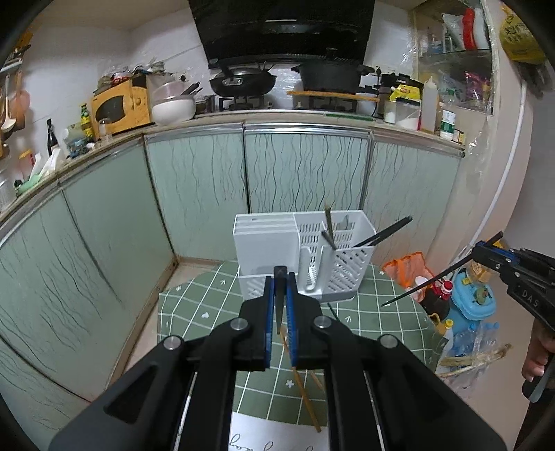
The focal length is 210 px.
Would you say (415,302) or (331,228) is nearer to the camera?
(331,228)

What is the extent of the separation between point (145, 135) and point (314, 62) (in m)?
0.79

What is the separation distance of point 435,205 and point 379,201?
28.9 centimetres

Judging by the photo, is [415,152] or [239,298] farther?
[415,152]

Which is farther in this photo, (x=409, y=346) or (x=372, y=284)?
(x=372, y=284)

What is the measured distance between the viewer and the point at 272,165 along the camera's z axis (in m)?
0.76

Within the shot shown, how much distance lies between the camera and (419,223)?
0.80 m

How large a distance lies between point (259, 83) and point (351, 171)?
56.1cm

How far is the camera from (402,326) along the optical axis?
14.55 inches

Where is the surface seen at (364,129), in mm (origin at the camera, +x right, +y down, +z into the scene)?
(300, -353, 632)

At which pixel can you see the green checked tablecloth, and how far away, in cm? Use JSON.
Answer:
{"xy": [208, 309], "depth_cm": 42.0}

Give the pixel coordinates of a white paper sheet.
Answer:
[270,434]

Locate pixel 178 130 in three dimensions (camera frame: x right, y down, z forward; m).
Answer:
(-0.386, -0.392, 0.697)

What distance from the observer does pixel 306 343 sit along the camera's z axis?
7.1cm

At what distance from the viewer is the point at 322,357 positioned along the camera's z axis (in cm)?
6.5

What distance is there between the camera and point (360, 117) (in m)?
0.68

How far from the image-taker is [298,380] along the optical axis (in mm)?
297

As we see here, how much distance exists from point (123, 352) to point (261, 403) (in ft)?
2.45

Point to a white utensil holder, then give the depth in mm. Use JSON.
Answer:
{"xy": [270, 243], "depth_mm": 349}

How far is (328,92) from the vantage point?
0.77 meters
